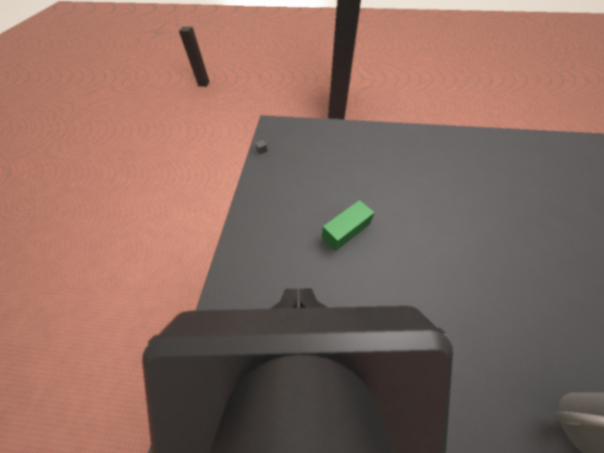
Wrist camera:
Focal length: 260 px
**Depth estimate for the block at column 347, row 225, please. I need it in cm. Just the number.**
45.9

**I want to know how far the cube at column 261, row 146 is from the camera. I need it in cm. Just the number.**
61.0

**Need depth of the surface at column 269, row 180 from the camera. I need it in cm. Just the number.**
57.8

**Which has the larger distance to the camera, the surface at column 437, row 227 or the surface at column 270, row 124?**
surface at column 270, row 124

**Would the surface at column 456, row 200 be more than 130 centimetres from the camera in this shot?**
nope

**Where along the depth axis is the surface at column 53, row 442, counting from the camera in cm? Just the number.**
107.4

